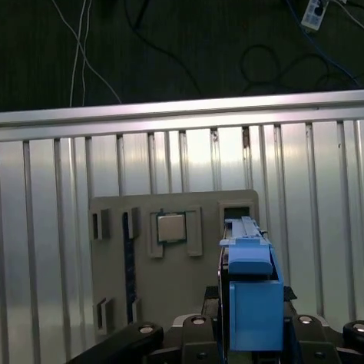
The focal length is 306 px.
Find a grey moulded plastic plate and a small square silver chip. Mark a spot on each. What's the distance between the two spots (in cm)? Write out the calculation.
Grey moulded plastic plate: at (114, 257), depth ≈ 37.4 cm
Small square silver chip: at (171, 228), depth ≈ 36.5 cm
Difference across the image ≈ 8.1 cm
Depth difference = 37.4 − 36.5 = 0.9 cm
Distance = √(difference across the image² + depth difference²) = √(8.1² + 0.9²) = 8.1 cm
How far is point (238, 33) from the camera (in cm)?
123.0
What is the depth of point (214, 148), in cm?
38.9
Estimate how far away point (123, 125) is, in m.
0.39
